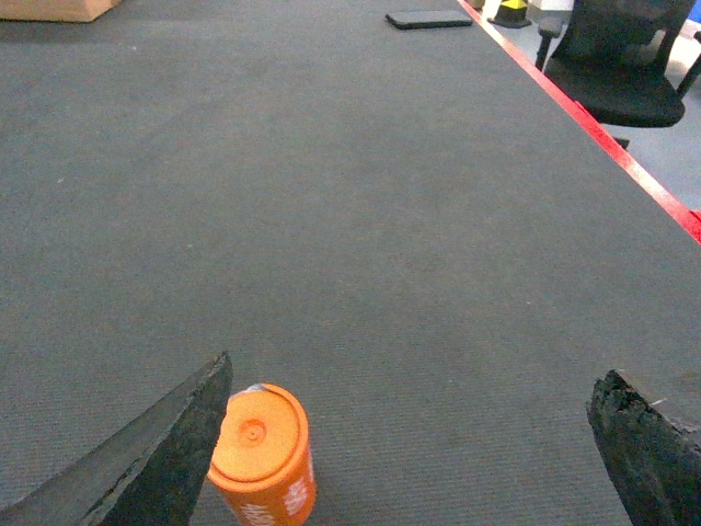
What is the lateral distance, with direction, from the gripper tips to the orange cap? A rough figure will do. Left 2 inches.
Tell me whether the hand should shift up or down, as the wrist camera sees it, to point at the orange cap. Down.
